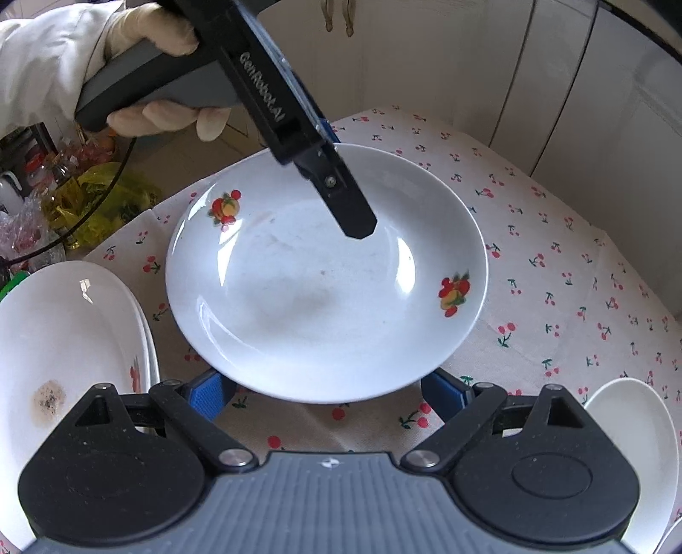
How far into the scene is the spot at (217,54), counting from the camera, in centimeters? Close to 9.6 centimeters.
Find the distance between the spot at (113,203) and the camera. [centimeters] 82.8 centimeters.
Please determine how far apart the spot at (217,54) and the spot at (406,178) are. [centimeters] Approximately 12.9 centimeters.
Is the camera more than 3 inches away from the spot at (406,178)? yes
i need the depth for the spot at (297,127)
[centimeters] The camera is 10.5 centimeters from the spot at (297,127).
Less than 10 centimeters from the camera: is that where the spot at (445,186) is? no
